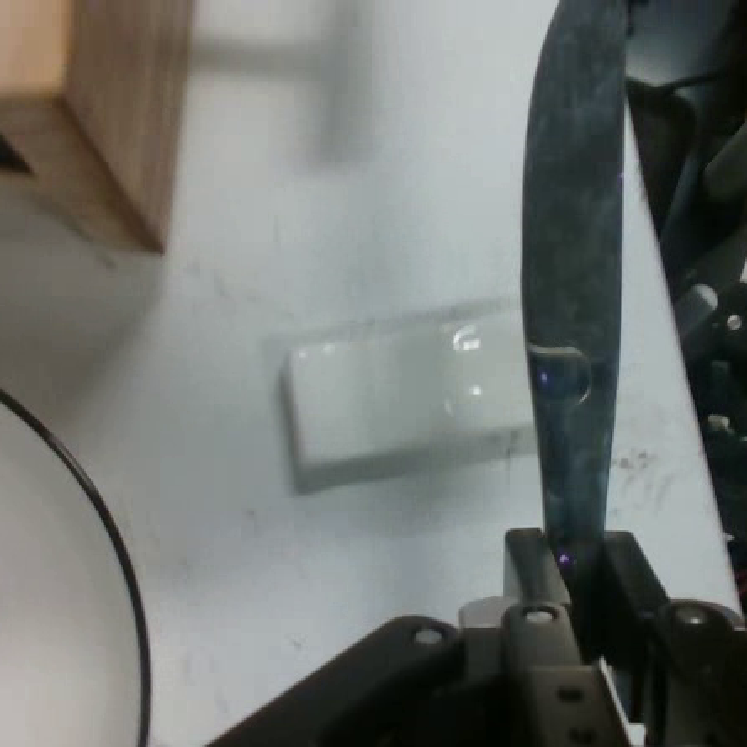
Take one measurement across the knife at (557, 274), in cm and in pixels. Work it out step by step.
Actual size ≈ 1.7 cm
Edges: (522, 274), (621, 276)
Size in pixels = √((621 - 522)² + (276 - 274)²) = 99 px
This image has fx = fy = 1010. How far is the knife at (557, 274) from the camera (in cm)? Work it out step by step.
Distance from the camera = focal length × actual size / size in pixels = 1010 × 1.7 / 99 = 17.3 cm
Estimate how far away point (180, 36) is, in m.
0.253
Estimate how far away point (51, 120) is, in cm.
16.6
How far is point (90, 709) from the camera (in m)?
0.238
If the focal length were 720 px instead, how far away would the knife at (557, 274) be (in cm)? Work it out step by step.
Distance from the camera = focal length × actual size / size in pixels = 720 × 1.7 / 99 = 12.4 cm
